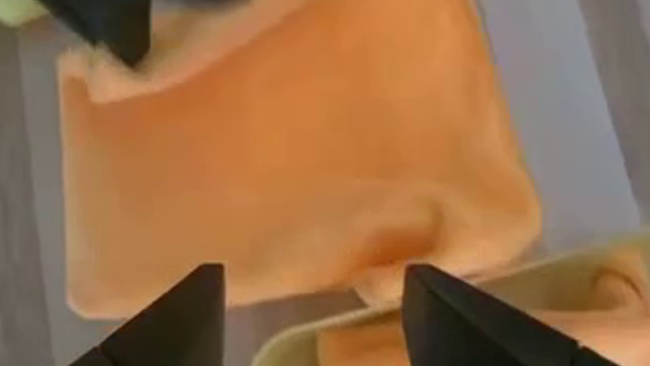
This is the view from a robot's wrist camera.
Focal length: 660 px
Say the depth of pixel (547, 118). 30.8 cm
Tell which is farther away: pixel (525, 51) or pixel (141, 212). Pixel (525, 51)
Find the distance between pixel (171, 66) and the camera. 23.6 cm
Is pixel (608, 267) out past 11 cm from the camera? Yes
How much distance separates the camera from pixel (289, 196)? 26.2 cm
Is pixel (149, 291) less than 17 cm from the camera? No
